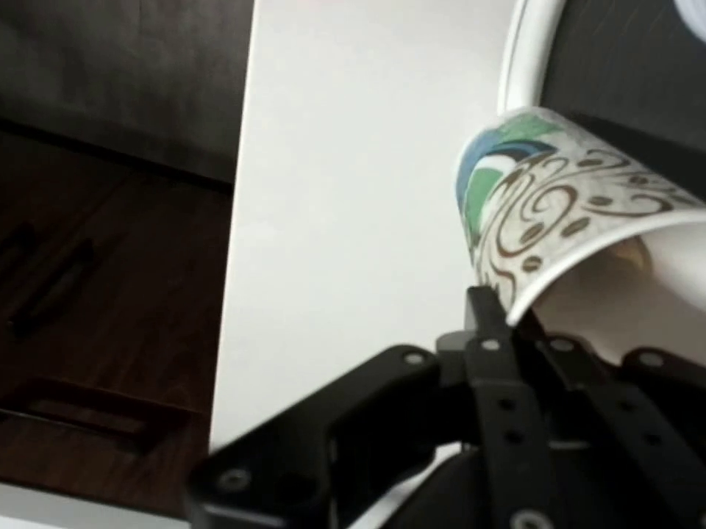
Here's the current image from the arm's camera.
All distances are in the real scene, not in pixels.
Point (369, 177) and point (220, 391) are 0.245 m apart.
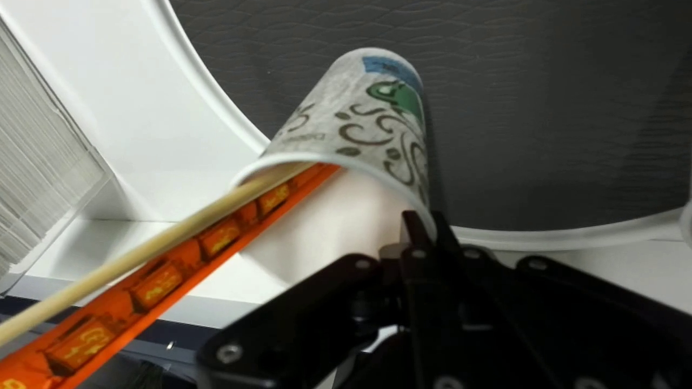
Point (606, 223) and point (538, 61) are 0.154 m apart.
